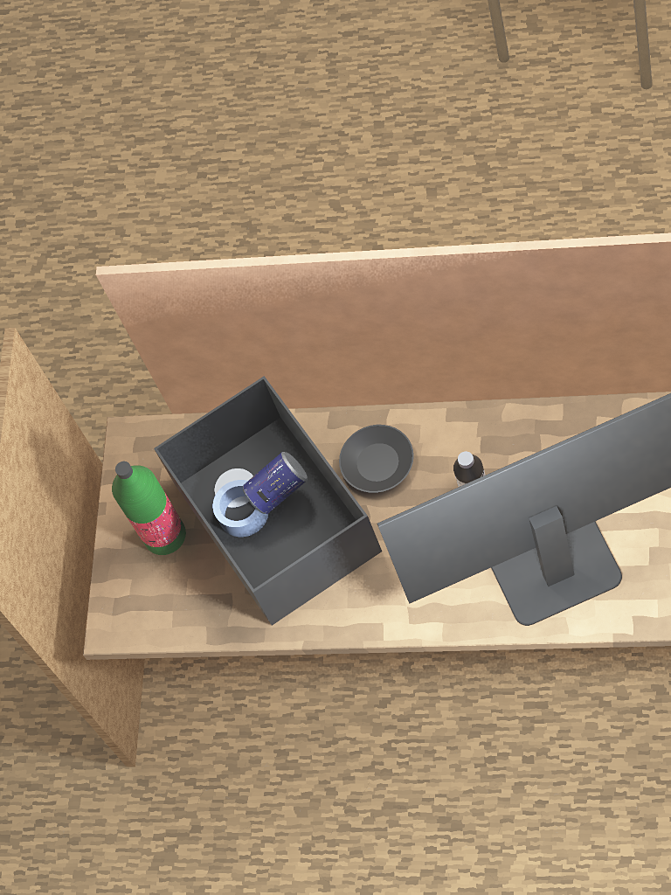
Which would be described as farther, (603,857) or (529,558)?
(603,857)

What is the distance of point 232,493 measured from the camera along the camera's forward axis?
4.210 m

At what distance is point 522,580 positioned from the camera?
4038 mm

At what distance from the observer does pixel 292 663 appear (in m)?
4.806

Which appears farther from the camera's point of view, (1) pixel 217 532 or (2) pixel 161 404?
(2) pixel 161 404

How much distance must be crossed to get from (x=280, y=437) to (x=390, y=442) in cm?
22.7

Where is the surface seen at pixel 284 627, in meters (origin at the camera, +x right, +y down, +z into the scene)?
(-0.099, 0.350, 4.096)

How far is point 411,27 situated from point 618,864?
2292 mm

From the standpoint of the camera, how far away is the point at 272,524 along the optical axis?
165.19 inches

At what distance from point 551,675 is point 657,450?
1.045m

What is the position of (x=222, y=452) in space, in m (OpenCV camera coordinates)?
(-0.229, 0.010, 4.275)

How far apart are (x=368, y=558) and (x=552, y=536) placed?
0.436 meters

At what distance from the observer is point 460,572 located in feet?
12.751

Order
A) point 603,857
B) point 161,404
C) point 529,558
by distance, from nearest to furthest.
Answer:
point 529,558, point 603,857, point 161,404

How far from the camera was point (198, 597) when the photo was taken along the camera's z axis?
415.8 cm

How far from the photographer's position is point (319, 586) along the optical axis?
4089 millimetres

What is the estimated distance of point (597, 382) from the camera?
4705mm
